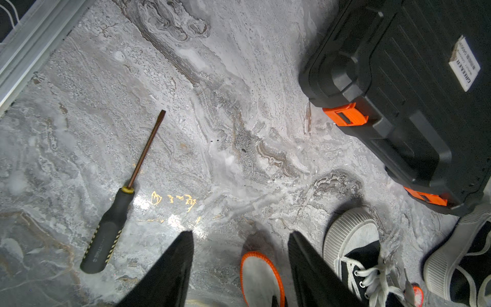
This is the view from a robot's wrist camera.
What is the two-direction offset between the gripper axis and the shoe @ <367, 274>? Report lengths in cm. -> The in-plane displacement from the gripper axis to the shoe @ <367, 274> amounts to 19.6 centimeters to the right and 20.0 centimeters down.
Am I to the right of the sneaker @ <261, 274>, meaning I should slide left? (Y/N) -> N
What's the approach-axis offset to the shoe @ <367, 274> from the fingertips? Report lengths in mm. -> The shoe @ <367, 274>: 91 millimeters.
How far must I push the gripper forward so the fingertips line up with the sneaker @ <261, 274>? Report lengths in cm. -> 8.6 centimeters.
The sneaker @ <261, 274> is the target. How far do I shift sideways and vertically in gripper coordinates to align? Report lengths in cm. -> Move 3.1 centimeters to the right and 19.1 centimeters down.
